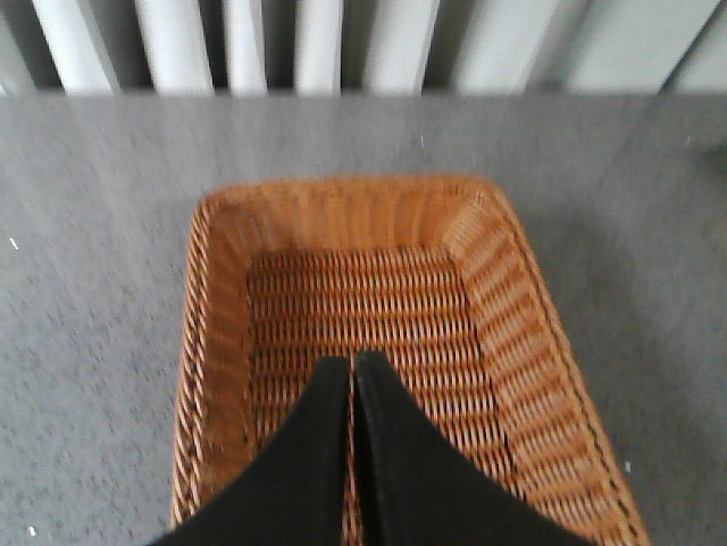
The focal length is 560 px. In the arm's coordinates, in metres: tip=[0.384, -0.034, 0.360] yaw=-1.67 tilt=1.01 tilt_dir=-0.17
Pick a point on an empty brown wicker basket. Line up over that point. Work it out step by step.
Empty brown wicker basket: pixel (216, 341)
Where the gripper would land: below the picture
Gap right in the picture ≈ -0.061 m
Gap up in the picture ≈ 0.130 m
Picture right, in the arm's axes = (cos(yaw), sin(yaw)) = (cos(-1.67), sin(-1.67)) = (-0.099, -0.995)
Picture up, in the arm's axes = (-sin(yaw), cos(yaw)) = (0.995, -0.099)
Move = gap right × picture right + gap up × picture up = -0.061 × (-0.099, -0.995) + 0.130 × (0.995, -0.099) = (0.135, 0.048) m
Target = tip + move = (0.384, -0.034) + (0.135, 0.048) = (0.519, 0.014) m
Length of the move = √(0.135² + 0.048²) = 0.143 m
Lined up before moving (within 0.02 m)? 0.143 ≥ 0.02, so no
